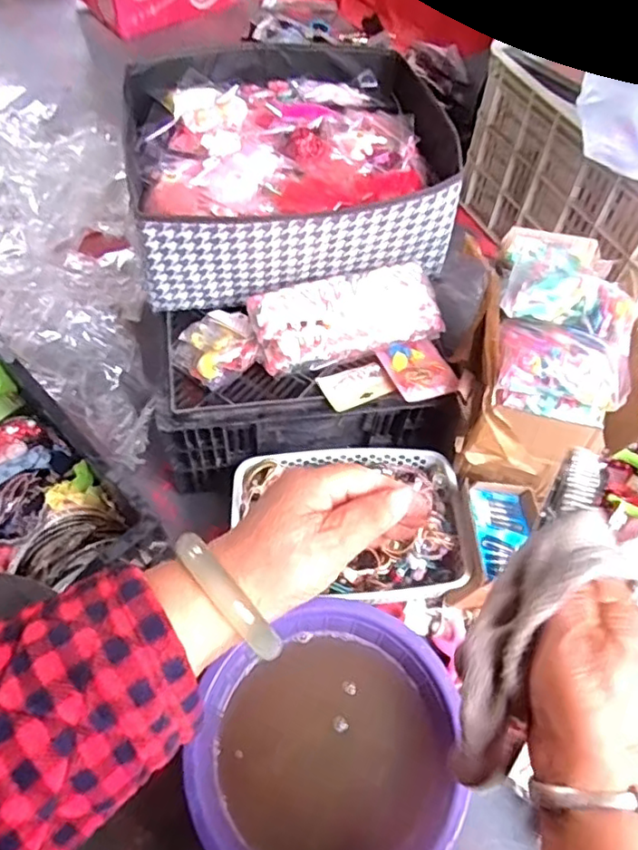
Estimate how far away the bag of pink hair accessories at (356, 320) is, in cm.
77.0
